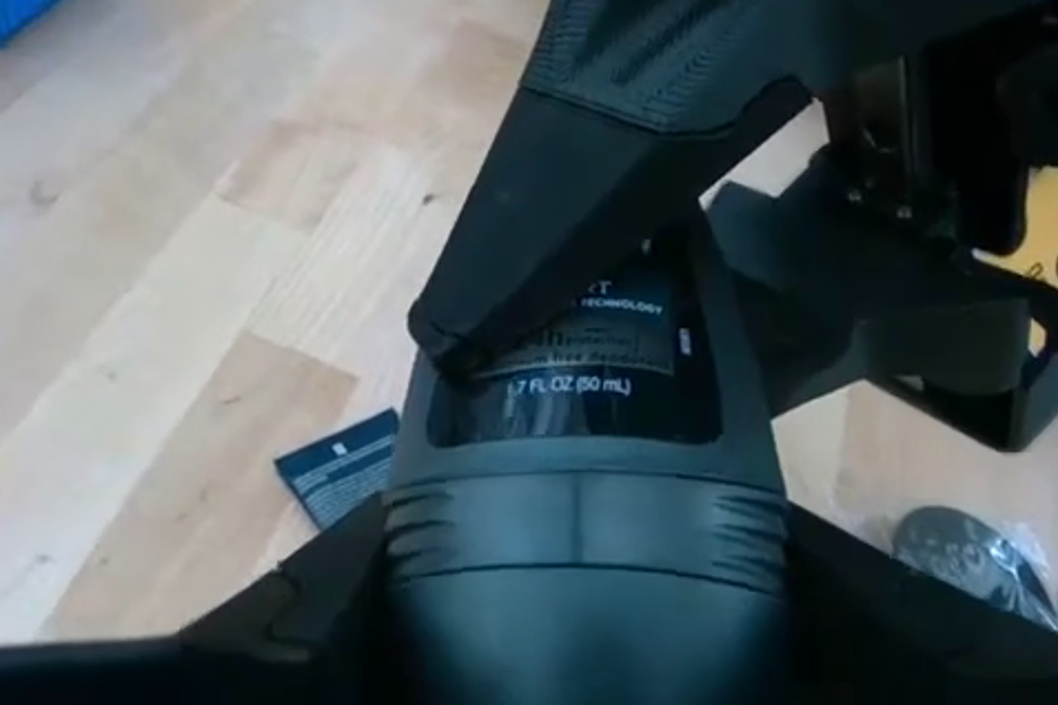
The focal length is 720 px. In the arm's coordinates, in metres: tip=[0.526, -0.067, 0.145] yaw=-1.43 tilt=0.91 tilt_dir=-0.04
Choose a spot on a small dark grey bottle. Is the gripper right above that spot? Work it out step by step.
Small dark grey bottle: pixel (580, 395)
Going straight down, the gripper lands at: (571, 505)
Gap right in the picture ≈ -0.009 m
Gap up in the picture ≈ 0.000 m
Picture right, in the arm's axes = (cos(yaw), sin(yaw)) = (cos(-1.43), sin(-1.43)) = (0.140, -0.990)
Picture up, in the arm's axes = (-sin(yaw), cos(yaw)) = (0.990, 0.140)
Move = gap right × picture right + gap up × picture up = -0.009 × (0.140, -0.990) + 0.000 × (0.990, 0.140) = (-0.001, 0.009) m
Target = tip + move = (0.526, -0.067) + (-0.001, 0.009) = (0.525, -0.058) m
Length of the move = √((-0.001)² + 0.009²) = 0.009 m
Lined up (within 0.02 m)? 0.009 < 0.02, so yes
